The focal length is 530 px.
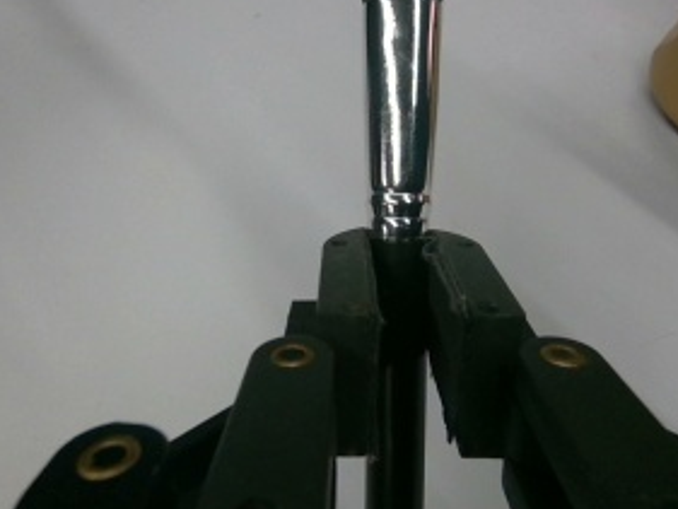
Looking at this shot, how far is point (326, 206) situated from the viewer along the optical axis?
192 millimetres

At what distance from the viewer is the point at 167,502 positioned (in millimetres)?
59

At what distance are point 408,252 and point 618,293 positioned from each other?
4.33 inches

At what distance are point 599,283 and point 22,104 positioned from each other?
0.251 metres

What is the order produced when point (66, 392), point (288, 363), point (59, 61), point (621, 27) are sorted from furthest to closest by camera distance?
point (59, 61) → point (621, 27) → point (66, 392) → point (288, 363)

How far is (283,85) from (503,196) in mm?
103

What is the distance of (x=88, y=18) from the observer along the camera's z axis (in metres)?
0.260

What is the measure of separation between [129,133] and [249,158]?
57mm

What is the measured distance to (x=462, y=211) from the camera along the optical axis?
0.183 metres

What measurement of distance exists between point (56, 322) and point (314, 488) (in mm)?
171

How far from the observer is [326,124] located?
209 millimetres

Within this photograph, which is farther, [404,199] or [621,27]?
[621,27]

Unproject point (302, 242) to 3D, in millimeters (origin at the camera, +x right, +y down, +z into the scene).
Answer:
(-13, -4, 187)

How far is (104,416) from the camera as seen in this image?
17.1cm

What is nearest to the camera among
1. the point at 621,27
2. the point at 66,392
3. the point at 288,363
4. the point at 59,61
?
the point at 288,363

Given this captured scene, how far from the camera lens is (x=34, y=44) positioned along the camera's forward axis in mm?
257

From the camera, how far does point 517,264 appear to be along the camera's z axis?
0.171 meters

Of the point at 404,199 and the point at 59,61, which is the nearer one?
the point at 404,199

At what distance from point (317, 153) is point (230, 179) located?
35 mm

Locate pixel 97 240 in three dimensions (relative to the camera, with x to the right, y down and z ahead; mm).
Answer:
(-91, -6, 201)

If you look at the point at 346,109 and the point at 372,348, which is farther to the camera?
the point at 346,109

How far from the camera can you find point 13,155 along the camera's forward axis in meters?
0.227

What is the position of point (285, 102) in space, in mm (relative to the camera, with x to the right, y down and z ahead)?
(-22, -63, 217)
